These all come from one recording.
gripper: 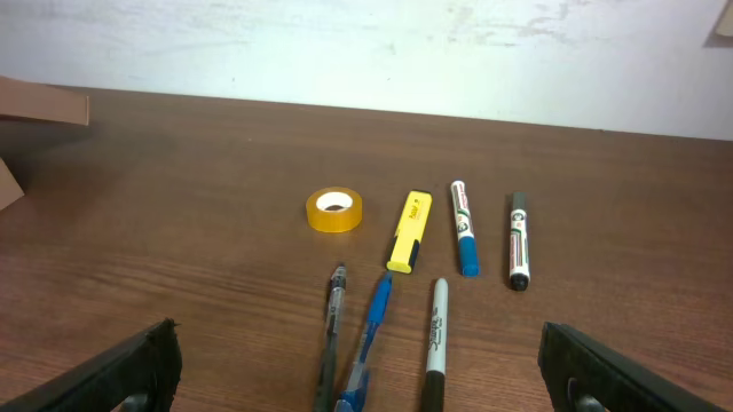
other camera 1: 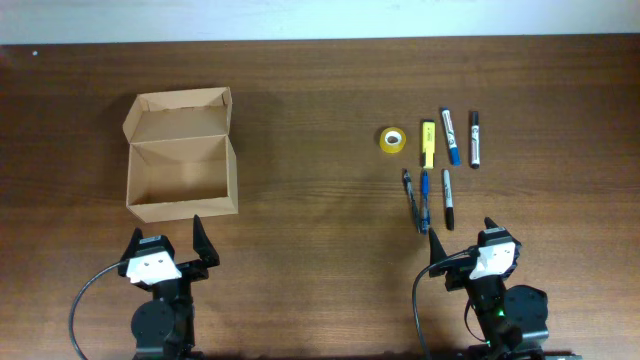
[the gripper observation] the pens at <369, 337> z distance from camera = 269 mm
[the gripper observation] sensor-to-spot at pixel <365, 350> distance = 261 mm
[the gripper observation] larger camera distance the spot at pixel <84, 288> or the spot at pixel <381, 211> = the spot at pixel <381, 211>
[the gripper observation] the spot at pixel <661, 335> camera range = 278 mm
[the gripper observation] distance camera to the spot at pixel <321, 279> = 318 mm
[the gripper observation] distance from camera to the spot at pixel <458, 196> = 394 mm
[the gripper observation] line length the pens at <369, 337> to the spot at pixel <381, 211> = 157 mm
